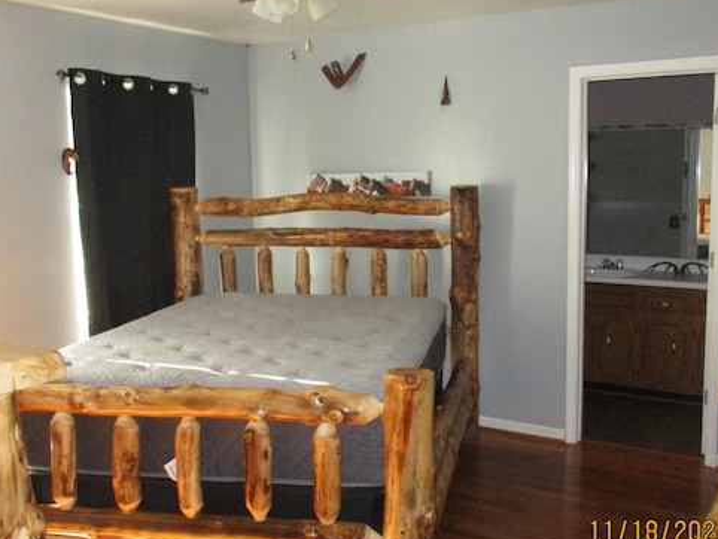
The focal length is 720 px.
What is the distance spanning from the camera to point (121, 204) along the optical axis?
4.04m

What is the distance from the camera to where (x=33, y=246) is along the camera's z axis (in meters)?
3.70

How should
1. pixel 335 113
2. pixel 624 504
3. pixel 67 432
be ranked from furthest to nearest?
1. pixel 335 113
2. pixel 624 504
3. pixel 67 432

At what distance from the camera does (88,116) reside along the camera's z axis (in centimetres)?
384

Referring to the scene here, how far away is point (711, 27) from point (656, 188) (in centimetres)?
178

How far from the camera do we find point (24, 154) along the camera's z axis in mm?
3638

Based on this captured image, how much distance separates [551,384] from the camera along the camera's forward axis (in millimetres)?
3986

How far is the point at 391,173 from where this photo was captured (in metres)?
4.33

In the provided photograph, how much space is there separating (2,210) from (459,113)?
241 cm

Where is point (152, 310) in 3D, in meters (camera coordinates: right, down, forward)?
(-1.18, 0.24, 4.22)

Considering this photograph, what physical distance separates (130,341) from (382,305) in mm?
1223

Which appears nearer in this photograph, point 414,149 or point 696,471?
point 696,471

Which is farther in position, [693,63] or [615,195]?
[615,195]

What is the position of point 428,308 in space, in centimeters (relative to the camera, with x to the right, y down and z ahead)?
(34, 19, 351)

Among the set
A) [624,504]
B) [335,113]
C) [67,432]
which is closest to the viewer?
[67,432]

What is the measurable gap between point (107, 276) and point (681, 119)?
12.6 feet

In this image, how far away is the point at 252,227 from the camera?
16.4ft

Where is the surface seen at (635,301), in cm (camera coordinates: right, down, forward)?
(177, 21, 453)

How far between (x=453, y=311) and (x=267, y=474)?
6.58 ft

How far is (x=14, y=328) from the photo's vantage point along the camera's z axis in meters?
3.62

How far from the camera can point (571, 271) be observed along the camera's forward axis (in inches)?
151

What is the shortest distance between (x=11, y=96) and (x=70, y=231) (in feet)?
2.37

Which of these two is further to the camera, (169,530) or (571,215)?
(571,215)
